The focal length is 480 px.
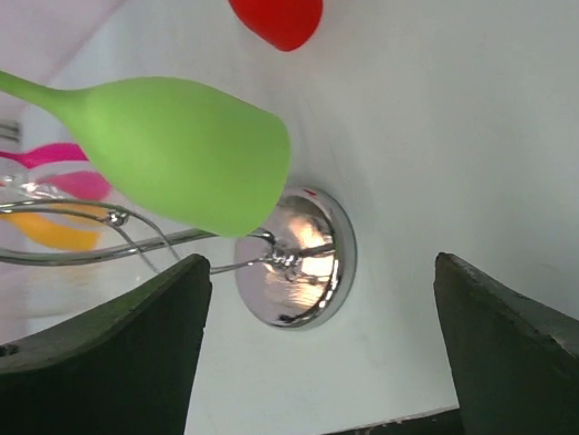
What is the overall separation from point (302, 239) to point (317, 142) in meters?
0.11

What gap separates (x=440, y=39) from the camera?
42.2 centimetres

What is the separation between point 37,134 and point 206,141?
2.722ft

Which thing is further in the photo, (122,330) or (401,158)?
(401,158)

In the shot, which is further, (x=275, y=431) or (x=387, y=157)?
(x=275, y=431)

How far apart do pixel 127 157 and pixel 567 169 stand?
305mm

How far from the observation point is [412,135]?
428mm

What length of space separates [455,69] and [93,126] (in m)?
0.31

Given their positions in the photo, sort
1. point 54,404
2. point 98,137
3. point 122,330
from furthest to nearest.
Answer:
point 98,137, point 122,330, point 54,404

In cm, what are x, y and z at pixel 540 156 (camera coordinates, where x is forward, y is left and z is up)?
(35.4, -19.5, 4.7)

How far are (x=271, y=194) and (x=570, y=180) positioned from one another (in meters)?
0.23

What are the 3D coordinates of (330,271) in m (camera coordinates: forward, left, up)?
(0.448, -0.040, -0.051)

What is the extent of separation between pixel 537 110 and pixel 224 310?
0.38 m

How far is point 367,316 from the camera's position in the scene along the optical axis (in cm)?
43.3

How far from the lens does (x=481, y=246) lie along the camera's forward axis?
37.5cm

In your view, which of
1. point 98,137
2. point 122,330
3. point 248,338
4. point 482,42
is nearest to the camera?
point 122,330

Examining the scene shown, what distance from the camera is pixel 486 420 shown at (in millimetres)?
103

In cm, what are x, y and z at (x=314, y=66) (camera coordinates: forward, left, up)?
(51.5, -2.8, 16.4)

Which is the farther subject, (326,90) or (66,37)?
(66,37)

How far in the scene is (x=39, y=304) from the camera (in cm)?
83.9

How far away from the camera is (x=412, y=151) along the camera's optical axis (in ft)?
1.40

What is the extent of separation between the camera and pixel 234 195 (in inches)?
10.25

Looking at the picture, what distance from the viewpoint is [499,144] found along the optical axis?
0.38 m
